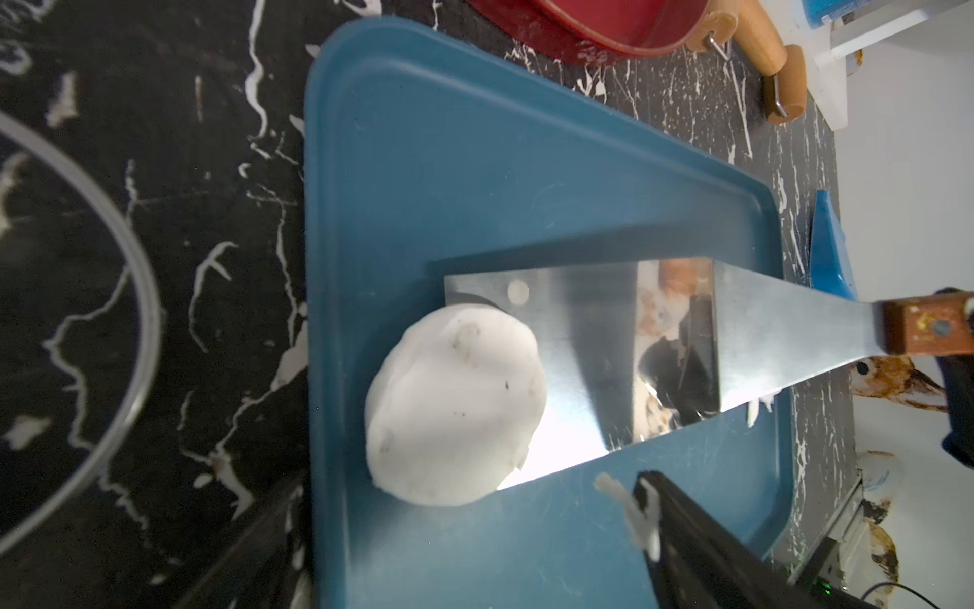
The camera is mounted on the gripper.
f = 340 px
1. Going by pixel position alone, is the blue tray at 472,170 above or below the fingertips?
above
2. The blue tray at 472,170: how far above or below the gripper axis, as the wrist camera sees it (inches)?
up: 2.8 inches
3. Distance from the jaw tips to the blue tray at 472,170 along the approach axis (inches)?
roughly 2.9 inches
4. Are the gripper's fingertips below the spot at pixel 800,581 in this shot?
no
